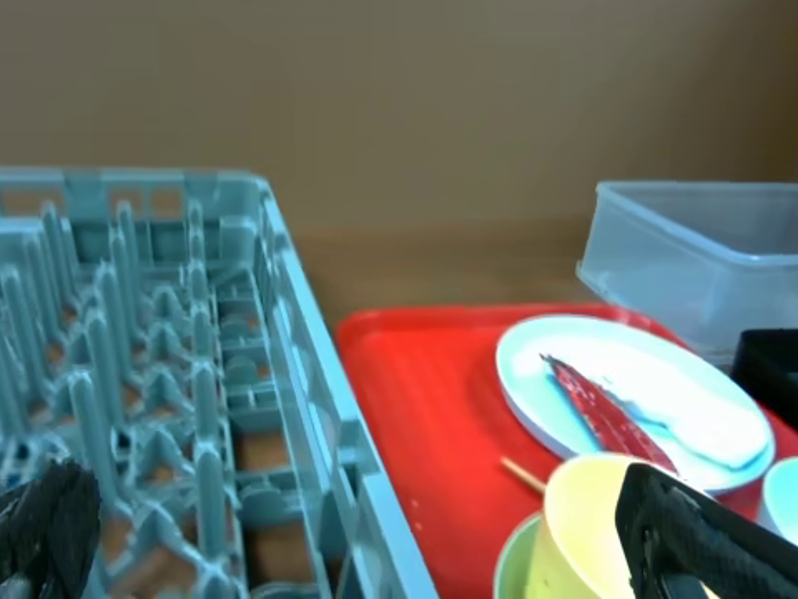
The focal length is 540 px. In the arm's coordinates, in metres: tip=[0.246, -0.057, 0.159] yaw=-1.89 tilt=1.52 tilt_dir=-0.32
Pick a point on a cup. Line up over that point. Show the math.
Cup: at (582, 533)
Going straight down, the gripper lands: below the picture
Error right in the picture ≈ 0.098 m
Error up in the picture ≈ 0.073 m
Picture right, in the arm's axes = (cos(yaw), sin(yaw)) = (cos(-1.89), sin(-1.89)) = (-0.314, -0.949)
Picture up, in the arm's axes = (-sin(yaw), cos(yaw)) = (0.949, -0.314)
Move = error right × picture right + error up × picture up = 0.098 × (-0.314, -0.949) + 0.073 × (0.949, -0.314) = (0.039, -0.116) m
Goal = tip + move = (0.246, -0.057) + (0.039, -0.116) = (0.285, -0.173) m
Distance to move = √(0.039² + (-0.116)²) = 0.122 m
Already lined up (within 0.02 m)? 0.122 ≥ 0.02, so no
